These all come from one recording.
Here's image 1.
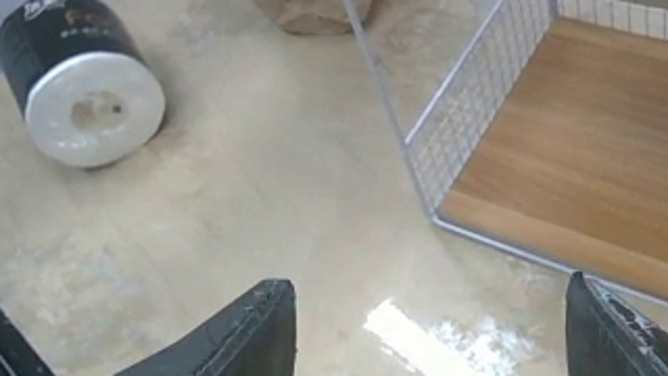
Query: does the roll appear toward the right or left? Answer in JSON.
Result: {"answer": "left"}
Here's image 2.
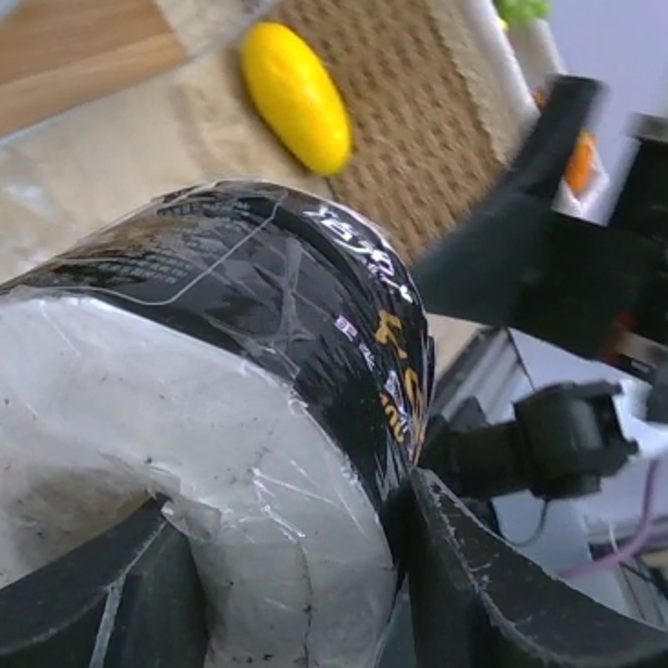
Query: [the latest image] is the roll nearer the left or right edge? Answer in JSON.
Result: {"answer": "left"}
